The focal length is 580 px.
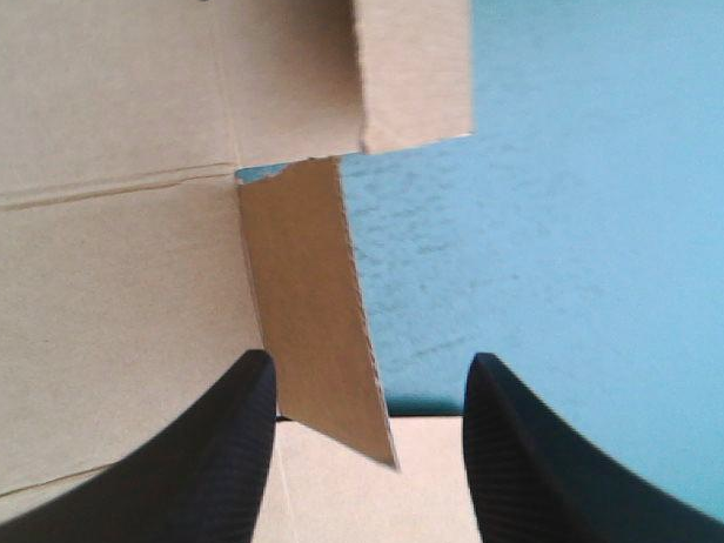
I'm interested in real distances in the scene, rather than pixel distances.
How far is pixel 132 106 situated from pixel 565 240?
203 mm

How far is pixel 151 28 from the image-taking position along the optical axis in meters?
0.20

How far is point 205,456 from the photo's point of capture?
0.265 feet

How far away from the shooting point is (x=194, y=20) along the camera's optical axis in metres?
0.21

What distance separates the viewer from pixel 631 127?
0.931 feet

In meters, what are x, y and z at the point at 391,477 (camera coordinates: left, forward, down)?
(-0.014, 0.279, 0.096)

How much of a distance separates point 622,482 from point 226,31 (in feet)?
0.65

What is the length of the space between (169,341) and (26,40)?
0.12 meters

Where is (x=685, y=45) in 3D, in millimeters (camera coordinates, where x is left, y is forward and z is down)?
(-163, 288, -114)

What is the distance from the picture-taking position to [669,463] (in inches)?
13.36

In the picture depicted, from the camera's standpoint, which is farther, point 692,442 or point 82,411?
point 692,442

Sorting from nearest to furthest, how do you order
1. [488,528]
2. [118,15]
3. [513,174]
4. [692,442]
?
[488,528]
[118,15]
[513,174]
[692,442]

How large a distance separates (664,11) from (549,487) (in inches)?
11.23

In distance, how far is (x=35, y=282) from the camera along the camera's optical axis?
8.23 inches

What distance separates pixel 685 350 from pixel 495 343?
122mm

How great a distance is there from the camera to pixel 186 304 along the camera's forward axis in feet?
0.75

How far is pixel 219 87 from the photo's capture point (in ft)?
0.70

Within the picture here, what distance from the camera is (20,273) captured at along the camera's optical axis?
20.7 centimetres

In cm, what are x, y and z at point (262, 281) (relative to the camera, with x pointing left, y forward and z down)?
(3.9, 22.9, 0.4)

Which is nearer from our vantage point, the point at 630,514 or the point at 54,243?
the point at 630,514

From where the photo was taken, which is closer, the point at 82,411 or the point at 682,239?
the point at 82,411

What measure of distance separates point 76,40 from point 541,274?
0.22 meters

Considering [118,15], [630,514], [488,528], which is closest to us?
[630,514]
